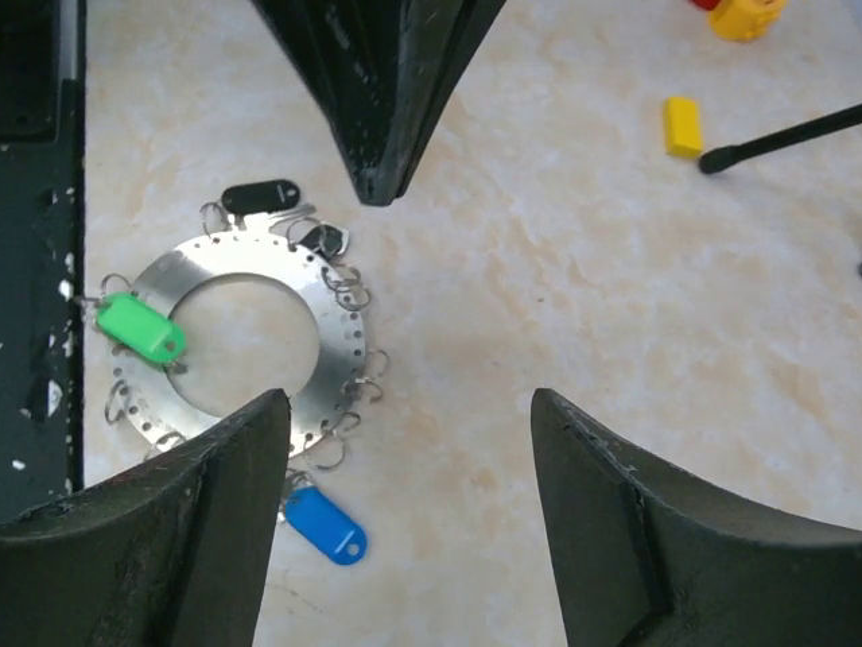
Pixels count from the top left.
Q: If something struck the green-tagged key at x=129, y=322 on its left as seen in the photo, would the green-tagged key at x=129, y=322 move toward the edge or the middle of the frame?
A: the middle
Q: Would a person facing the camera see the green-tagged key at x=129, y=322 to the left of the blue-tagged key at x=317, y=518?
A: no
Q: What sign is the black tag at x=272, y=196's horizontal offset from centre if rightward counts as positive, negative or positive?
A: negative
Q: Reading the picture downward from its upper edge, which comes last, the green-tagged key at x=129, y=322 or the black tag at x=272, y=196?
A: the green-tagged key
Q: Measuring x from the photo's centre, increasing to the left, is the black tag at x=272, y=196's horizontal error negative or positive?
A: positive
